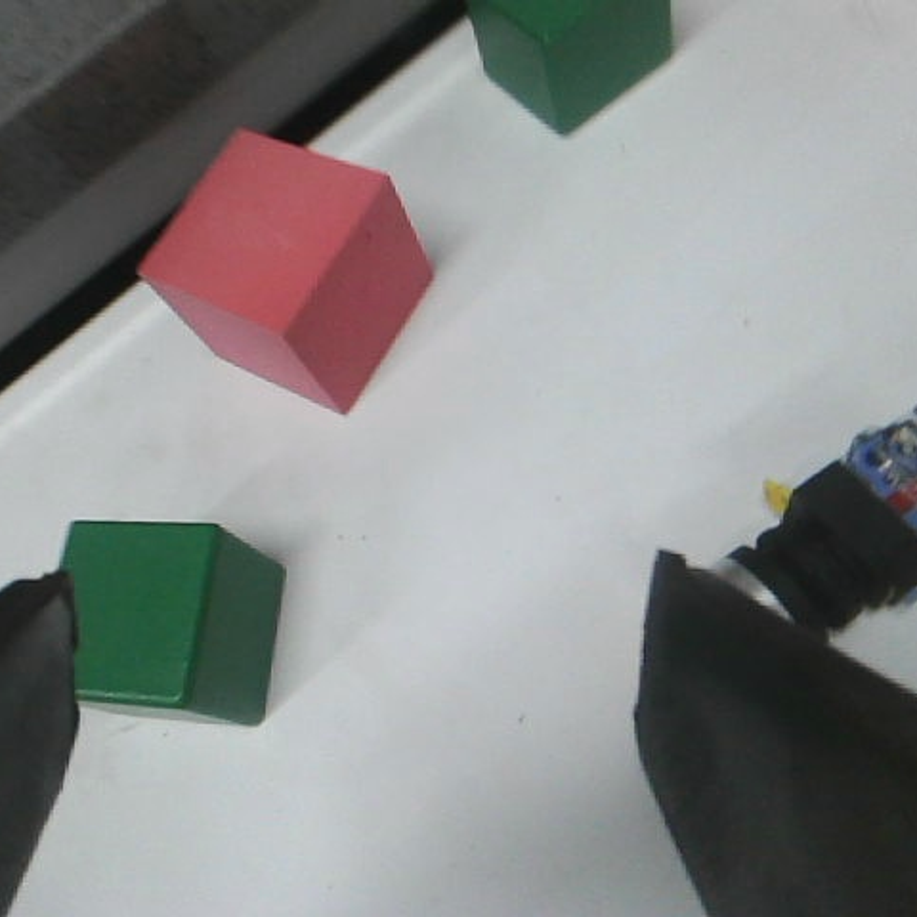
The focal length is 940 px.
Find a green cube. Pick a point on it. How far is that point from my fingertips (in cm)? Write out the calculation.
Where the fingertips would meet: pixel (347, 687), depth ≈ 11.6 cm
Green cube: pixel (169, 621), depth ≈ 24.2 cm
Forward = object depth − fingertip depth = 24.2 − 11.6 = 12.6 cm
Right of the fingertips ≈ -4.6 cm
Down from the fingertips ≈ 1.9 cm
Total distance = √(forward² + right² + down²) = √(12.6² + (-4.6)² + 1.9²) = 13.5 cm
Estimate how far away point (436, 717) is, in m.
0.258
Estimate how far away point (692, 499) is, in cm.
25.8
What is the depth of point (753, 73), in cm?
30.7
